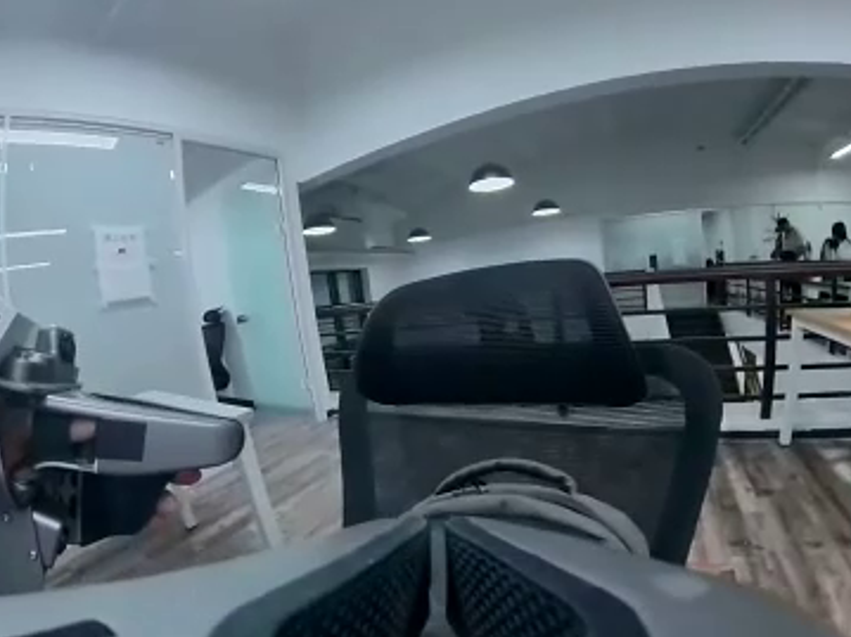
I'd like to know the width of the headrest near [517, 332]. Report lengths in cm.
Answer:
16.8
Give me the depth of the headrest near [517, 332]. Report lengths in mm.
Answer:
399
